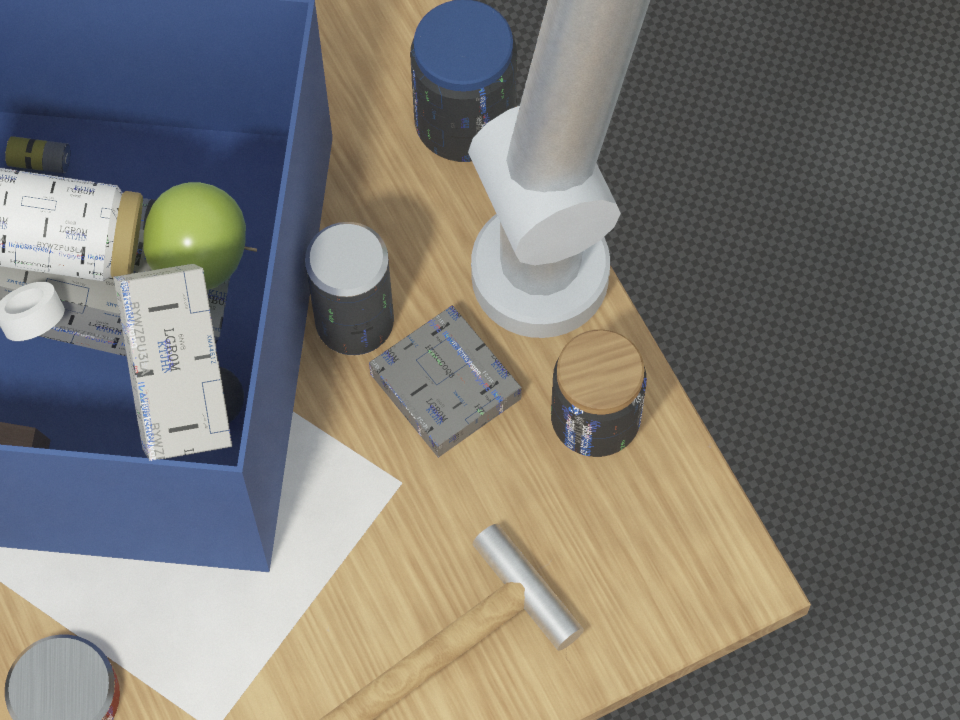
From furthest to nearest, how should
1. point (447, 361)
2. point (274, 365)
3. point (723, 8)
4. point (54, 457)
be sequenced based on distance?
1. point (723, 8)
2. point (447, 361)
3. point (274, 365)
4. point (54, 457)

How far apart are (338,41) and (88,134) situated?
235mm

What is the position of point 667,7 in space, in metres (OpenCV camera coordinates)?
(0.229, -0.431, 2.828)

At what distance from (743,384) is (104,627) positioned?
100.7 cm

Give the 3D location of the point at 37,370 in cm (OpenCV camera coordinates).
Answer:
(-36.7, 0.9, 192.0)

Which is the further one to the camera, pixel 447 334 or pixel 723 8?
pixel 723 8

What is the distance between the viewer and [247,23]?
6.060ft

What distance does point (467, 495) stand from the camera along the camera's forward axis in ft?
6.157

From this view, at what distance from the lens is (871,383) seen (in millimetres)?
2622

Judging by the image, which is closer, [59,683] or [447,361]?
[59,683]

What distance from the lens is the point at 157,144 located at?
2007 millimetres

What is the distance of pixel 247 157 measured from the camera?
2001 millimetres

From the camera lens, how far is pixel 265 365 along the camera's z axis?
67.70 inches

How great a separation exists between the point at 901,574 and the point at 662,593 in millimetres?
757

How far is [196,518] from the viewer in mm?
1749

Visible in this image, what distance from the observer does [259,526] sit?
1766 millimetres

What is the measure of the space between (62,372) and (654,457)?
0.495 m
